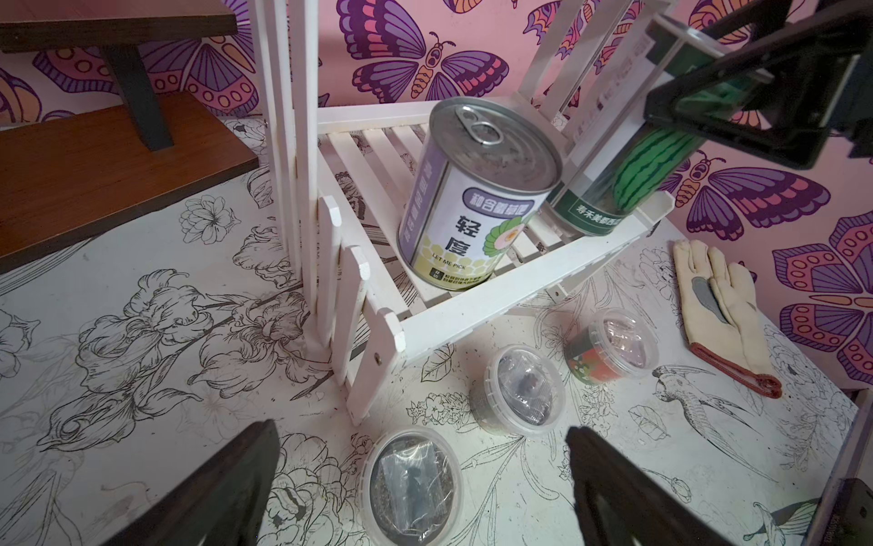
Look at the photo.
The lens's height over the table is 29.5 cm.
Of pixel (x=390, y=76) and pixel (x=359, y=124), pixel (x=359, y=124) is higher.
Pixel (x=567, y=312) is 0.0 cm above the table.
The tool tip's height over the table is 19.2 cm.
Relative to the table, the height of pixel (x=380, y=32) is 10.2 cm.
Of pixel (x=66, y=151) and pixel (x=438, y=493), pixel (x=438, y=493) is higher.
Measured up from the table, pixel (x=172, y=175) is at 1.5 cm.
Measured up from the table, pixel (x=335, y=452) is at 0.0 cm.
